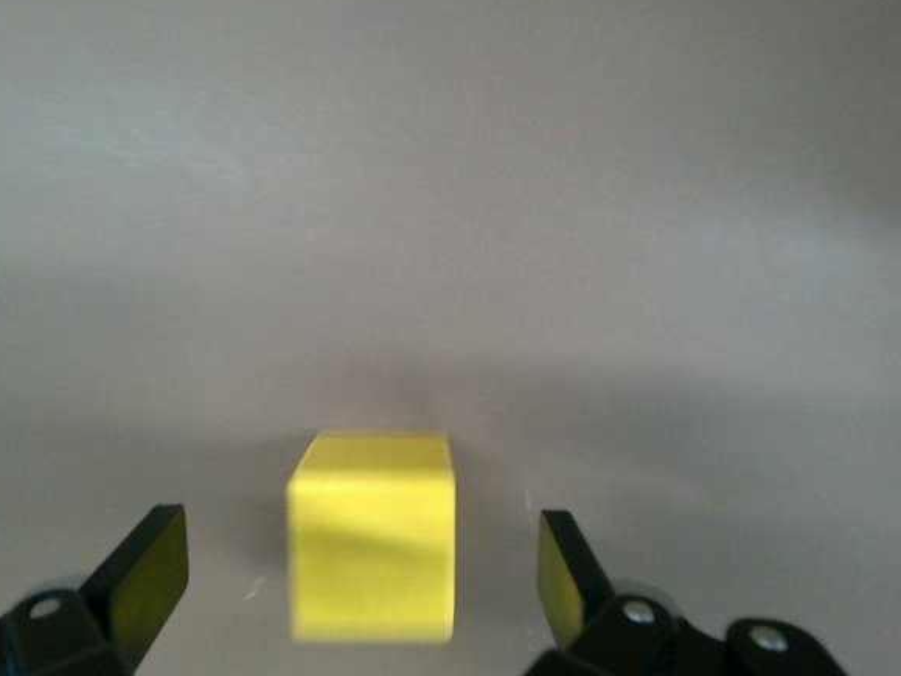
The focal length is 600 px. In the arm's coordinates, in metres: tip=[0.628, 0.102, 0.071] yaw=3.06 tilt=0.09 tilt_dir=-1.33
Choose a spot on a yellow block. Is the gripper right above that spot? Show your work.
Yellow block: at (370, 533)
Going straight down, the gripper lands at: (372, 503)
Error right in the picture ≈ -0.001 m
Error up in the picture ≈ -0.010 m
Picture right, in the arm's axes = (cos(yaw), sin(yaw)) = (cos(3.06), sin(3.06)) = (-0.997, 0.082)
Picture up, in the arm's axes = (-sin(yaw), cos(yaw)) = (-0.082, -0.997)
Move = error right × picture right + error up × picture up = -0.001 × (-0.997, 0.082) + (-0.010) × (-0.082, -0.997) = (0.002, 0.010) m
New position = tip + move = (0.628, 0.102) + (0.002, 0.010) = (0.630, 0.112) m
Length of the move = √(0.002² + 0.010²) = 0.010 m
Lined up (within 0.02 m)? 0.010 < 0.02, so yes
